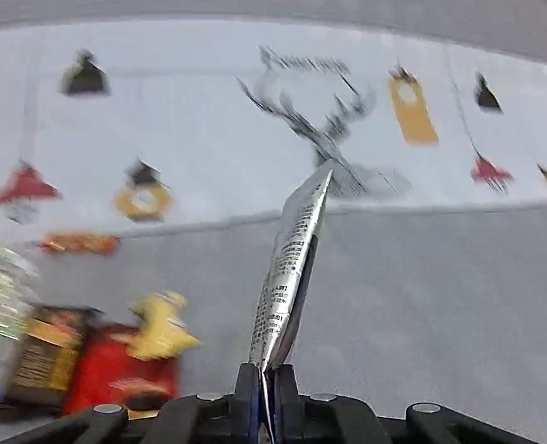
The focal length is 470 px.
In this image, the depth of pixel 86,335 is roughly 31.0 cm.
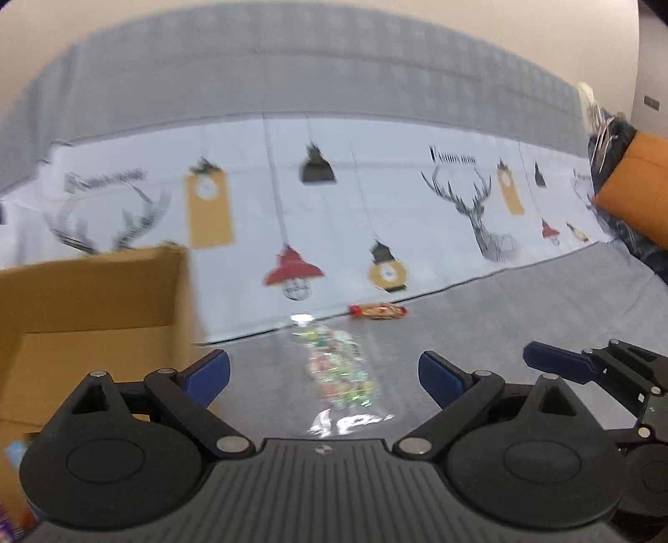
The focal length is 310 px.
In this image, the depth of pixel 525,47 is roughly 58.6 cm.
